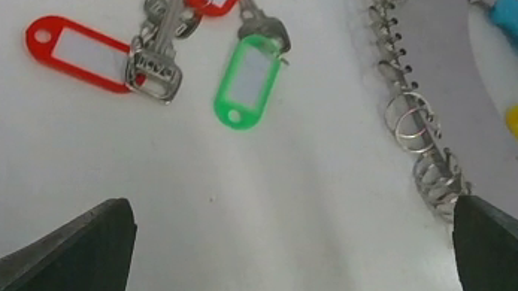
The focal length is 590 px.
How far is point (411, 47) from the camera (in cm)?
31.4
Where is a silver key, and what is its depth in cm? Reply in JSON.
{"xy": [256, 23], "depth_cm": 27.8}
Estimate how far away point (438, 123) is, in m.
0.30
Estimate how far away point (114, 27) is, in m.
0.25
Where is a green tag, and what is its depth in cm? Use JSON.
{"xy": [247, 87], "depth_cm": 26.4}
